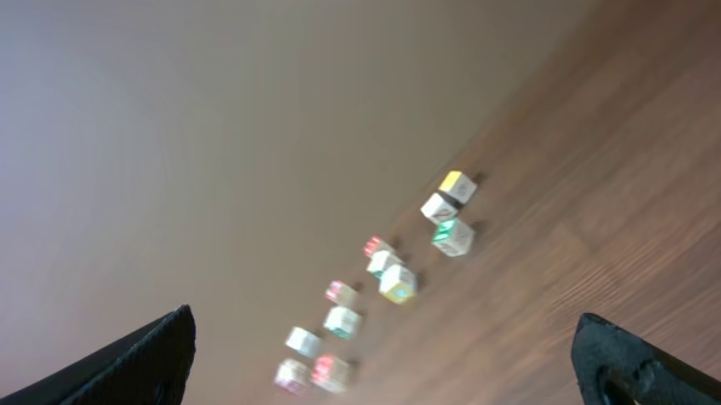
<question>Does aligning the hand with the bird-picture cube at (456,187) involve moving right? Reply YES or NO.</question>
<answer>YES</answer>
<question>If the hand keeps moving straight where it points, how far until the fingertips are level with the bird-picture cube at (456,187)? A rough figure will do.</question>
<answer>roughly 0.38 m</answer>
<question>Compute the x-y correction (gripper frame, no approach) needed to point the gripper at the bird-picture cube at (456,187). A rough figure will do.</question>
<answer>right by 0.09 m; down by 0.14 m</answer>
